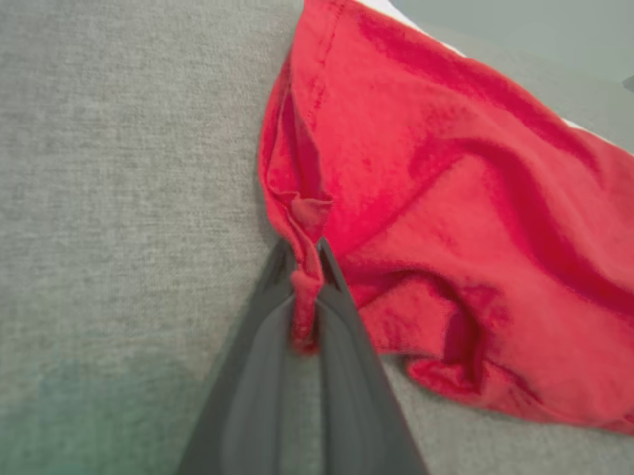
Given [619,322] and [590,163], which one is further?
[590,163]

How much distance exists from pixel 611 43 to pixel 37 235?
106.5 centimetres

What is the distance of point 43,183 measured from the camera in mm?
78

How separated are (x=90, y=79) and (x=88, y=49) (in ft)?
0.050

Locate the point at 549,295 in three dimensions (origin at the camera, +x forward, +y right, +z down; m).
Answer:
(0.130, 0.089, 0.022)

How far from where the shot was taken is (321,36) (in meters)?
0.148

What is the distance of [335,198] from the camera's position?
0.111m

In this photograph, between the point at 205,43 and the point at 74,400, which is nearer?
the point at 74,400

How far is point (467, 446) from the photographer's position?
0.099 metres

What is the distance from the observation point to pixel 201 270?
3.40 inches

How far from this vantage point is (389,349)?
96 mm

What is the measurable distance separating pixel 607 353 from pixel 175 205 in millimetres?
166

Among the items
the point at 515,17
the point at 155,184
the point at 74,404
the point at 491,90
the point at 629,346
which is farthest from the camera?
the point at 515,17

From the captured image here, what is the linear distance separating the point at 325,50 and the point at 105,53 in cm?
9.1

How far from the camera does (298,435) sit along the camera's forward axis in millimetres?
81

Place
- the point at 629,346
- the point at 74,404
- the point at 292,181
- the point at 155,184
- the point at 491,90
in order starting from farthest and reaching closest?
the point at 491,90 → the point at 629,346 → the point at 292,181 → the point at 155,184 → the point at 74,404

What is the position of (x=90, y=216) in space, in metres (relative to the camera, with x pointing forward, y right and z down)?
(0.080, -0.060, -0.006)

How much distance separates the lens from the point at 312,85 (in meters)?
0.132

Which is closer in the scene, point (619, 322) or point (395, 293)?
point (395, 293)

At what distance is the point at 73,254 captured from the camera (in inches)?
2.95

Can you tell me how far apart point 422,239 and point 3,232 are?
0.118 meters

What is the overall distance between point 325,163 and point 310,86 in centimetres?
3.9

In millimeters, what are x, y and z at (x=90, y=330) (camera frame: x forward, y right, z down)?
(70, -52, 22)
